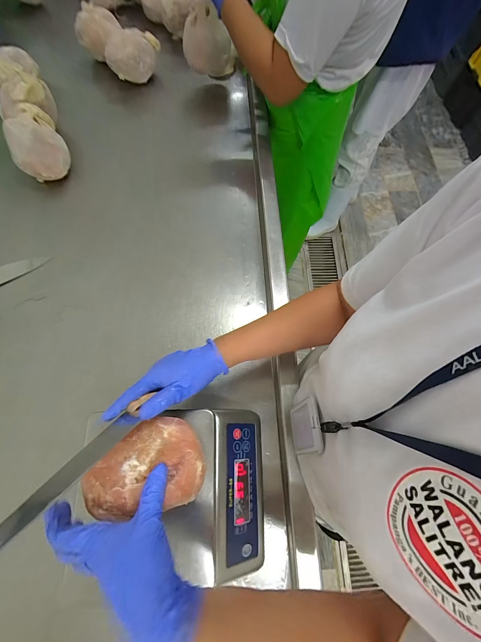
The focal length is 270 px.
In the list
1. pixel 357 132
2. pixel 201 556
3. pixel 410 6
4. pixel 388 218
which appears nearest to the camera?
pixel 201 556

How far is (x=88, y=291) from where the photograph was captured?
0.606 meters

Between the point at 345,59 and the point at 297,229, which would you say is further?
the point at 297,229

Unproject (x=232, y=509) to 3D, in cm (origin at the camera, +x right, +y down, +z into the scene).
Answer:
(-1.2, 27.5, 39.8)

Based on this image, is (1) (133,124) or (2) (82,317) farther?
(1) (133,124)

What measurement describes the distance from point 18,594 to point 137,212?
73.6 centimetres

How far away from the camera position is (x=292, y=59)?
560 millimetres

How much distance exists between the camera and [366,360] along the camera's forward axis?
0.796ft

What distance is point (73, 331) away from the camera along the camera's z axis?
1.858 ft

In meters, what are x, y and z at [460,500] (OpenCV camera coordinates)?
(0.131, 0.107, 0.162)

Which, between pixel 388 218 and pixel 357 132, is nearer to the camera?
pixel 357 132

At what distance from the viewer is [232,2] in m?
0.578

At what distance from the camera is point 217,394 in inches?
20.26

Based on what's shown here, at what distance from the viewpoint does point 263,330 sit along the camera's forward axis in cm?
38.4

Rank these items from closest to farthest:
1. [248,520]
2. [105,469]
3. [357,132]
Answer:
1. [105,469]
2. [248,520]
3. [357,132]

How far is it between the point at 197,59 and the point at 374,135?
76.5cm

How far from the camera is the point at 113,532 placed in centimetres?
25.1

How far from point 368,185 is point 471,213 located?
186.8cm

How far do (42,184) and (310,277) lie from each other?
1272mm

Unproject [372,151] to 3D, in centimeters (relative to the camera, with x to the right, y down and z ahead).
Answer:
(59.5, -76.5, 122.8)

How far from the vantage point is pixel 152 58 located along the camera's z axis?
868 mm

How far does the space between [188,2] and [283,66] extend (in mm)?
659

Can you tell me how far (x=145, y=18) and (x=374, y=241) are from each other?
1.488 m
